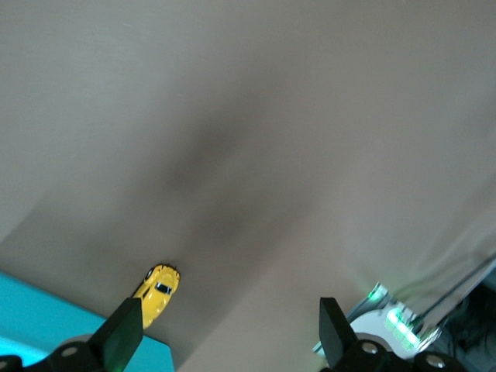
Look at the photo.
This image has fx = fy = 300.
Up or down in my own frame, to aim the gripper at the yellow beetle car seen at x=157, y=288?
It's down in the gripper's frame.
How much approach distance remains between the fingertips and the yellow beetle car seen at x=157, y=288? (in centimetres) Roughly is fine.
That'd be 26 centimetres.
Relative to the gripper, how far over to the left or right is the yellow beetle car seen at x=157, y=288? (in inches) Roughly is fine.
From here, 5 inches to the left.
